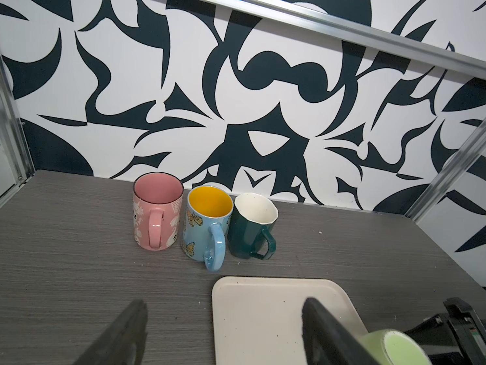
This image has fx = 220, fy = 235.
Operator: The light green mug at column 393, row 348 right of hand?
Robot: yes
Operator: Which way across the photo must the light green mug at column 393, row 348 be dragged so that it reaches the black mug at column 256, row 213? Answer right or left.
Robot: left
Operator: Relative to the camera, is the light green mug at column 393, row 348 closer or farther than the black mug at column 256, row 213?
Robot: closer
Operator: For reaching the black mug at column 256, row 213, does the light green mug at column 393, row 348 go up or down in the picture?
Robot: up
